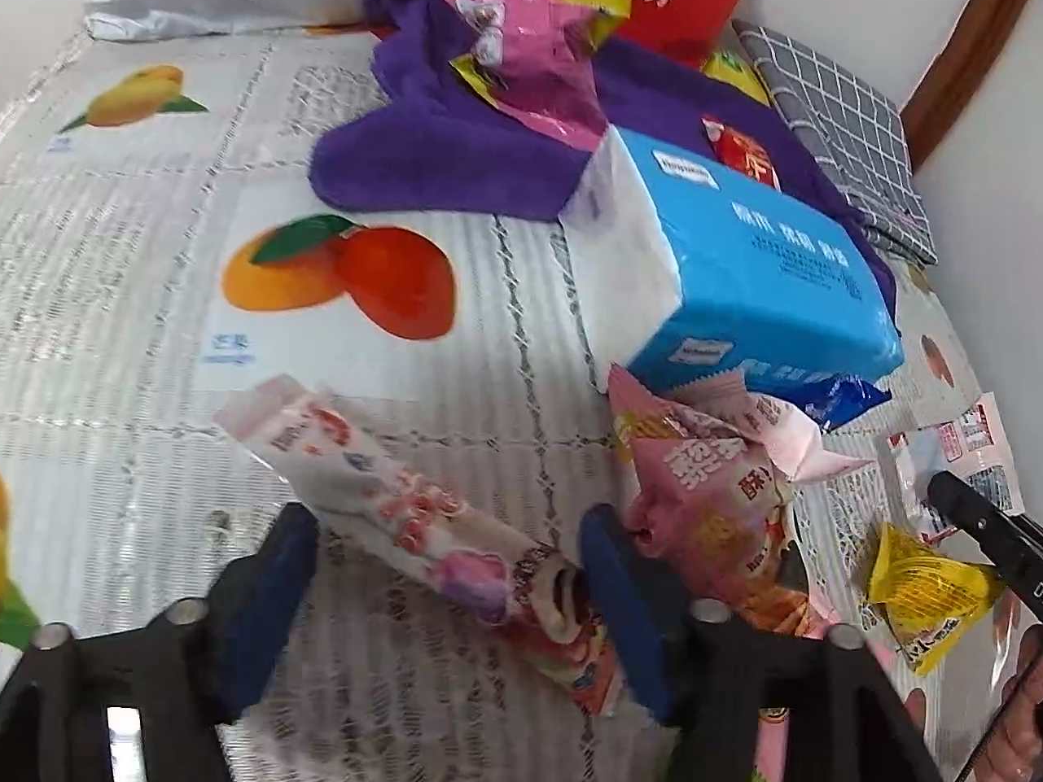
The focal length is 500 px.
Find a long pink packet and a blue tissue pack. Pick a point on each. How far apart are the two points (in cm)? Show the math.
Long pink packet: at (438, 539), depth ~ 10.5 cm
Blue tissue pack: at (700, 272), depth ~ 13.1 cm
Gap in the image plane ~ 10.1 cm
Depth gap = 13.1 - 10.5 = 2.6 cm
Straight-line distance = sqrt(gap in the image plane**2 + depth gap**2) = sqrt(10.1**2 + 2.6**2) = 10.4 cm
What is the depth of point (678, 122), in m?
0.31
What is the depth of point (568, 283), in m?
0.19
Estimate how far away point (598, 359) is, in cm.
17.2
